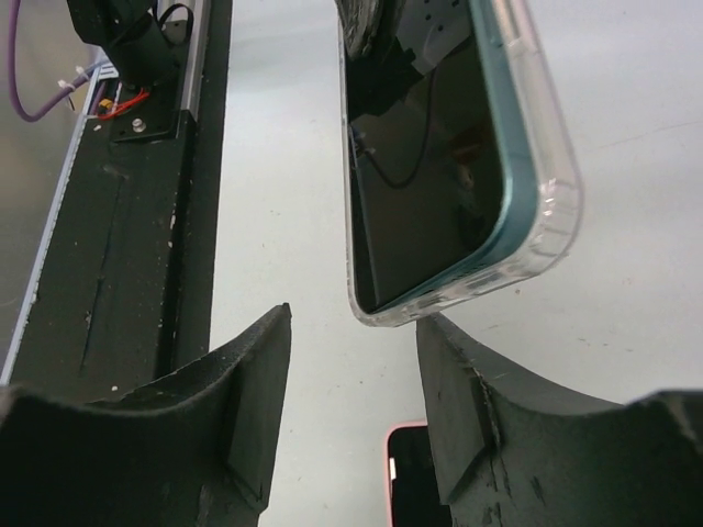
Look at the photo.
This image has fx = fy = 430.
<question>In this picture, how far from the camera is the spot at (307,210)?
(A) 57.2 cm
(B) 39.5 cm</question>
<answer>B</answer>
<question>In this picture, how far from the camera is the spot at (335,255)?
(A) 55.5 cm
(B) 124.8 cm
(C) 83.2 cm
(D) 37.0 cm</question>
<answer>D</answer>
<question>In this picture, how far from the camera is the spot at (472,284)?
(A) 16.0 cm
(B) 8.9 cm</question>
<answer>B</answer>
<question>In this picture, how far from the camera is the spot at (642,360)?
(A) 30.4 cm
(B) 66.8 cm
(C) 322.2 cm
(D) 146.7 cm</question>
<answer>A</answer>
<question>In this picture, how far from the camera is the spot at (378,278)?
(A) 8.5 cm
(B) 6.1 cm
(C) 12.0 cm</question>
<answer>C</answer>
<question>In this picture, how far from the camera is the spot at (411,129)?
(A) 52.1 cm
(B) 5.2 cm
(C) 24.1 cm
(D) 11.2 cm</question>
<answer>D</answer>
